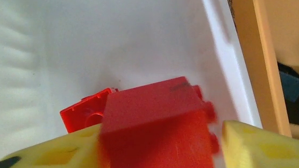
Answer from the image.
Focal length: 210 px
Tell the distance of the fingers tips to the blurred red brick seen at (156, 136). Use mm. My estimate: 17 millimeters.
